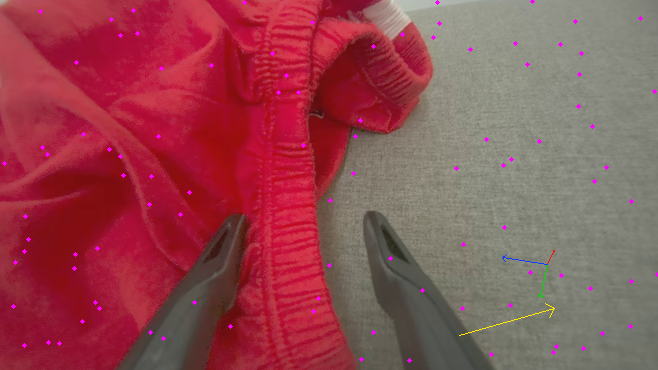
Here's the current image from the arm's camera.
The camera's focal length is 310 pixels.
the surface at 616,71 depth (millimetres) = 143
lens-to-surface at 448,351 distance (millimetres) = 61
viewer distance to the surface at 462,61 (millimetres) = 177
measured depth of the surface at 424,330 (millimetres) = 66
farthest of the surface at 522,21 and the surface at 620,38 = surface at 522,21
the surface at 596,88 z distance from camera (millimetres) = 139
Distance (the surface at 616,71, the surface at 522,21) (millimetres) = 69
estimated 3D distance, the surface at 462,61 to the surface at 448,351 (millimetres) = 162
